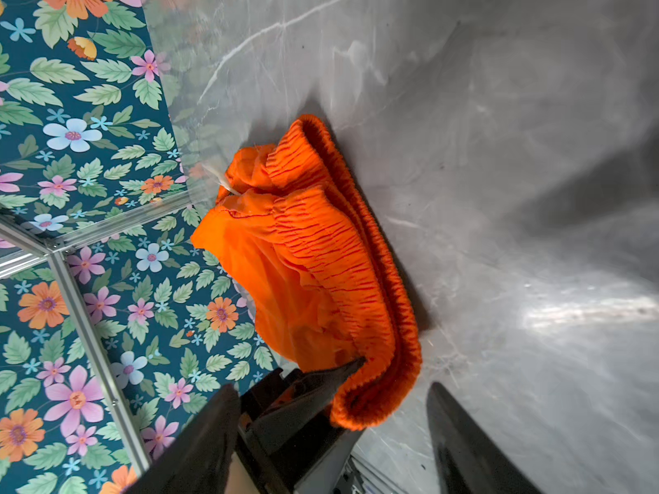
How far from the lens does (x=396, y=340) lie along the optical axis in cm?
16.1

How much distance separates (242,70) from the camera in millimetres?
220

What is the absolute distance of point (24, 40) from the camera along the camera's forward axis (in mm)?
389

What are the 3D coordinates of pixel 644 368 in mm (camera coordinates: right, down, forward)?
(99, 36, 87)

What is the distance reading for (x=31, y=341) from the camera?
0.721 meters

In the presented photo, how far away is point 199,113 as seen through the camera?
1.235 feet

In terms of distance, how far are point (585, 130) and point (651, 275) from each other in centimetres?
4.2

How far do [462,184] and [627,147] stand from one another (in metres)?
0.047

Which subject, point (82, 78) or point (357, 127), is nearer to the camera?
point (357, 127)

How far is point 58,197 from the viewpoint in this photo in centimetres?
65.5

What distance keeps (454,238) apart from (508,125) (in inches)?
1.92

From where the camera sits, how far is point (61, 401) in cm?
70.8

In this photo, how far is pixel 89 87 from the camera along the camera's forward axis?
1.598 ft

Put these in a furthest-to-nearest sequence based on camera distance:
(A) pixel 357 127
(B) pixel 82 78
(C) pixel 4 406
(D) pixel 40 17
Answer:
(C) pixel 4 406, (B) pixel 82 78, (D) pixel 40 17, (A) pixel 357 127

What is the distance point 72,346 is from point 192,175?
555 mm

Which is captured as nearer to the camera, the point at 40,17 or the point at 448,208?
the point at 448,208

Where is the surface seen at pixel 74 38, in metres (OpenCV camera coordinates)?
(-0.393, -0.301, 0.415)

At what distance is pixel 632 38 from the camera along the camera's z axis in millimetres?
61

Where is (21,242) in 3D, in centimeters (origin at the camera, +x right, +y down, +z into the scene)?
(-75.2, -1.2, 67.3)

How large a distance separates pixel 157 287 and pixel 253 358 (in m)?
0.362

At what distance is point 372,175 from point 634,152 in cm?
9.8

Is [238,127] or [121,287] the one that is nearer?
[238,127]

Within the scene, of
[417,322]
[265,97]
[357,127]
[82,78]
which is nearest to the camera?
[357,127]
